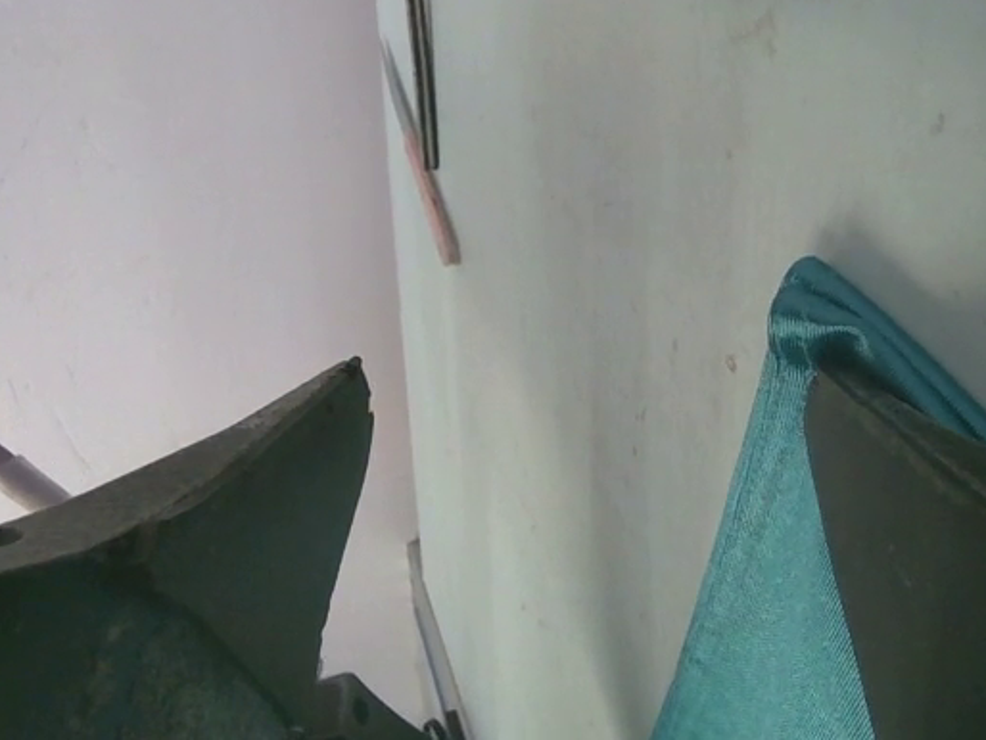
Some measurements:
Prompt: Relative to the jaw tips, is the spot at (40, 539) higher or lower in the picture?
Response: Lower.

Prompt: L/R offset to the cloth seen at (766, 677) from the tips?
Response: Right: 3.8cm.

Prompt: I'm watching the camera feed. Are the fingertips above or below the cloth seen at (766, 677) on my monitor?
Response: Above.

